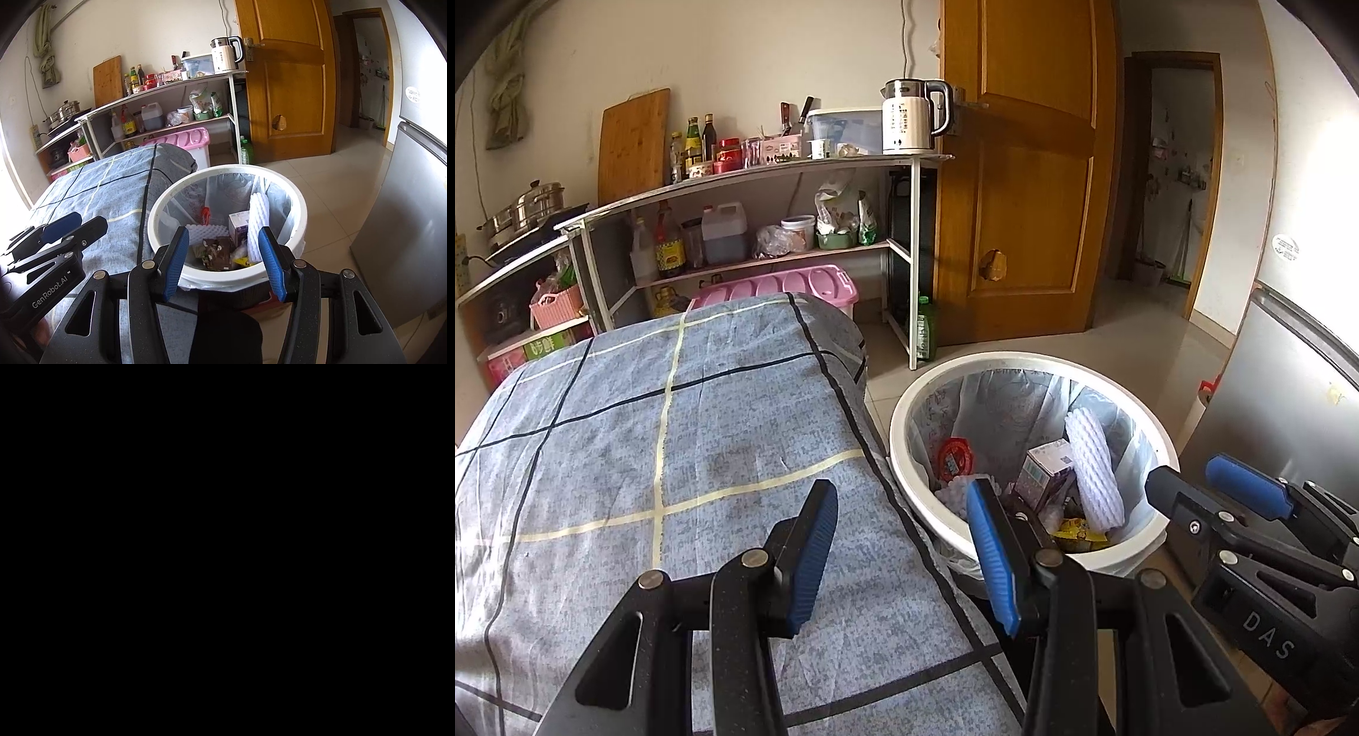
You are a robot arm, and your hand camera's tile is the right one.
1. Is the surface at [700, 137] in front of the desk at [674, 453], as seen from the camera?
no
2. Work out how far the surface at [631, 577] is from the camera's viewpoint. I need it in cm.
14.6cm
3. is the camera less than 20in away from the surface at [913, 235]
no
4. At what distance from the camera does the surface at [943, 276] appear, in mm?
1286mm
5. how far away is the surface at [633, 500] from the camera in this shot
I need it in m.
0.196m
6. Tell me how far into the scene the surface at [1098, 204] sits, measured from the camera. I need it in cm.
125.7cm
